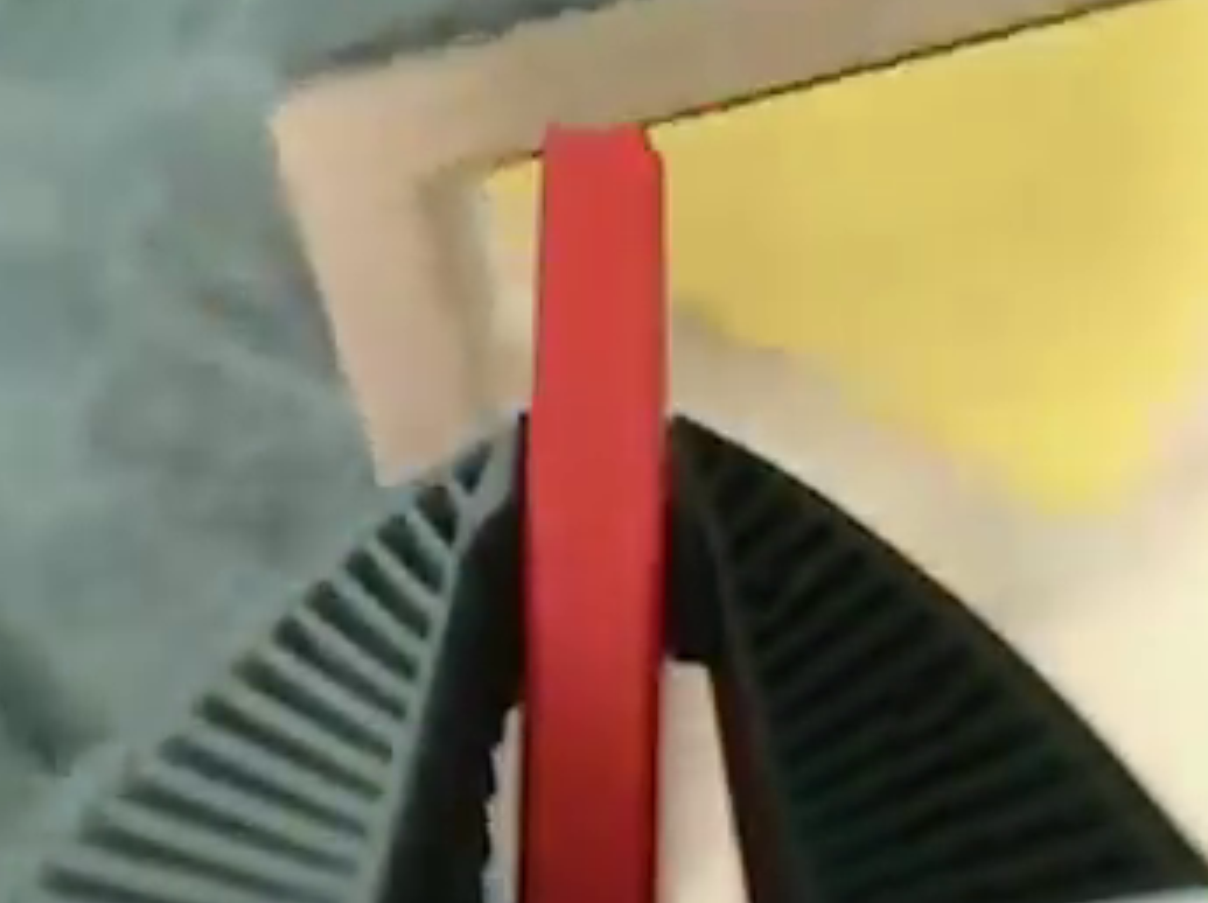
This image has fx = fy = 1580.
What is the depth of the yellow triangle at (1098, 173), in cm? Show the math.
Real size ~ 3.8 cm
Edges: (1059, 23), (1161, 413)
Size in the image = sqrt((1161 - 1059)**2 + (413 - 23)**2) = 403 px
Depth = focal length * real size / size in the image = 1580 * 3.8 / 403 = 14.9 cm
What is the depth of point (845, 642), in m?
0.101
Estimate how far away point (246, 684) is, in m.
0.096
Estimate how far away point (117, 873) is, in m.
0.083
